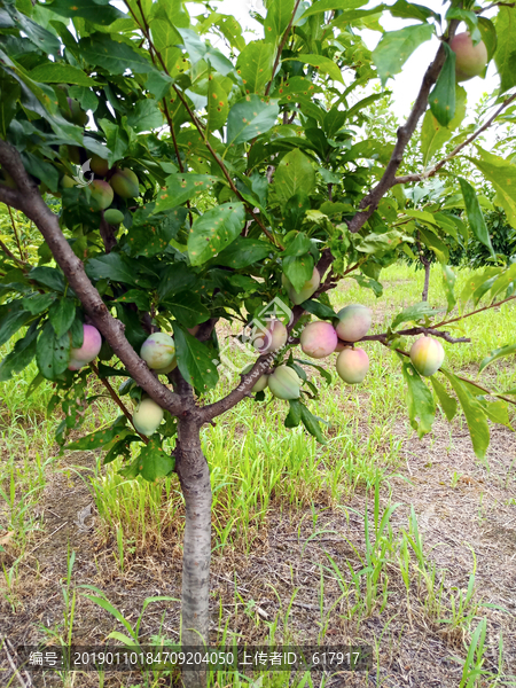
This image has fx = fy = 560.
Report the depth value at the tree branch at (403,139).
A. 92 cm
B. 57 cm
B
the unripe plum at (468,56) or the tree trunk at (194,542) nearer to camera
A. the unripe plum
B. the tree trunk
A
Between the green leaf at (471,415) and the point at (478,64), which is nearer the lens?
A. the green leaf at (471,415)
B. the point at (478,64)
B
